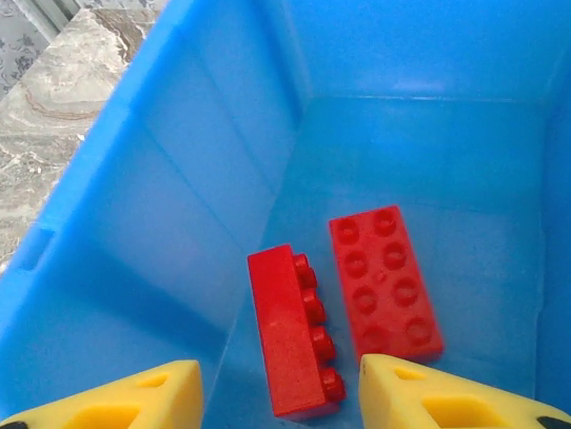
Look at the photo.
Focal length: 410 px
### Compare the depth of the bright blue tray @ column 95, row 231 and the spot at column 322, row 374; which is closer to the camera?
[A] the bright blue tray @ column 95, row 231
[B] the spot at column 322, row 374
[A]

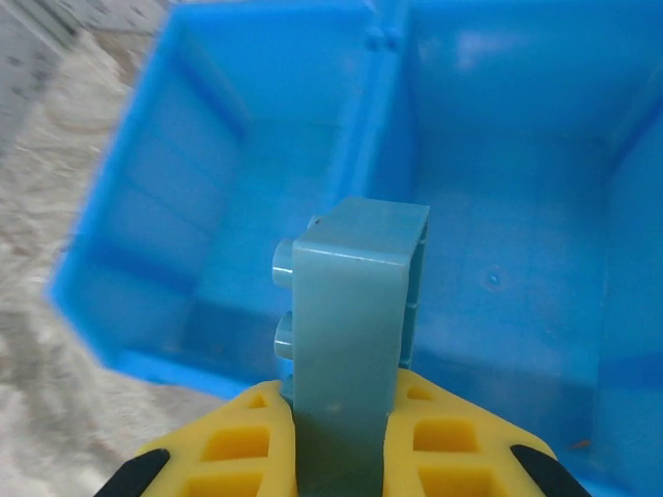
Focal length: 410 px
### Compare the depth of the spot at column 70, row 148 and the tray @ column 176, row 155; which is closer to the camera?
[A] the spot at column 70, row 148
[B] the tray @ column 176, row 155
[B]

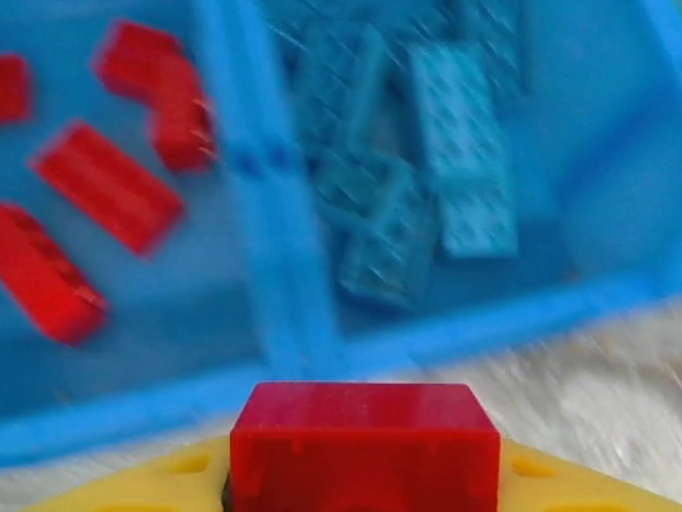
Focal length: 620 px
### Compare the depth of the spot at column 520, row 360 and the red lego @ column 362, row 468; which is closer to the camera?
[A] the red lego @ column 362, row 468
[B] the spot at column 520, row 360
[A]

